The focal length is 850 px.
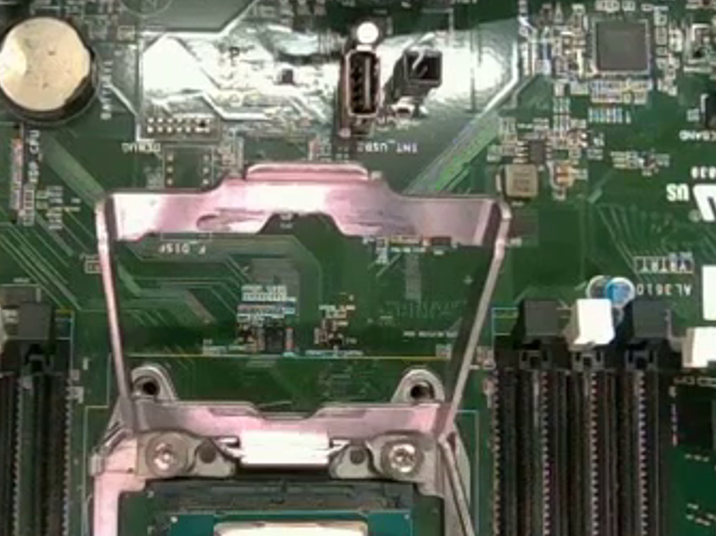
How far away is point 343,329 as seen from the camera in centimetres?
17.6

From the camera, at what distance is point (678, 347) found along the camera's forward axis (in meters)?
0.172

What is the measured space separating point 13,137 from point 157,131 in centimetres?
3.0

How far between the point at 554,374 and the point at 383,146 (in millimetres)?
58

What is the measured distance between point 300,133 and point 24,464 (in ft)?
0.289

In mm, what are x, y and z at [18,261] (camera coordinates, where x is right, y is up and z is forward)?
(-70, 1, 168)

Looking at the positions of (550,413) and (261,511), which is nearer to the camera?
(261,511)

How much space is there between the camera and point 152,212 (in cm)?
12.3

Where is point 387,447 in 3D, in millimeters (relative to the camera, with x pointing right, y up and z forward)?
(5, -35, 169)

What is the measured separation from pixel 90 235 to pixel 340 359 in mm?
58

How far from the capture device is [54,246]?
16.9 cm

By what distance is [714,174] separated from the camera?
19.1 cm

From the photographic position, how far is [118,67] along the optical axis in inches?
6.87

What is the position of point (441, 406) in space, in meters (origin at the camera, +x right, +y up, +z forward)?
(0.016, -0.028, 0.176)

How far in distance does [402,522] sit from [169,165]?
0.278 feet

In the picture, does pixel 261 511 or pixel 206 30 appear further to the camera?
pixel 206 30

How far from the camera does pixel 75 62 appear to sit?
0.548 feet

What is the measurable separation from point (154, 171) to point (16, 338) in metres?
0.045

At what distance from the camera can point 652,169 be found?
18.9 cm

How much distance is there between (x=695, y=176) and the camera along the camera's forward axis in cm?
19.0
